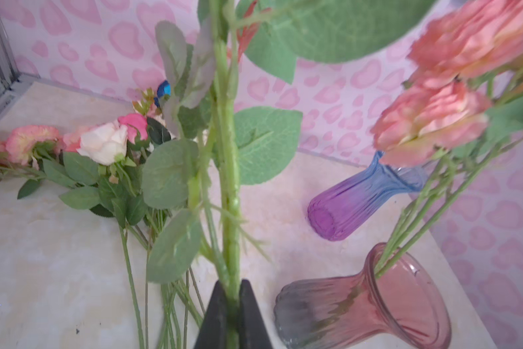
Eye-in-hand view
To look directly at the peach-pink bloom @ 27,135, should a person facing the camera head-on turn right or left? Answer: Right.
Suppose the peach-pink bloom leans over sideways onto the pink vase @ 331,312. Which side of the peach-pink bloom should be propped, left or right, camera's view? Answer: Right.
If the rule is 'grab the peach-pink bloom unless it is closer to the camera than the peach-pink rose @ 431,118', should the peach-pink bloom be grabbed? Answer: Yes.
Would a student be correct in claiming the camera is closer to the peach-pink bloom than to the peach-pink rose @ 431,118? Answer: No.
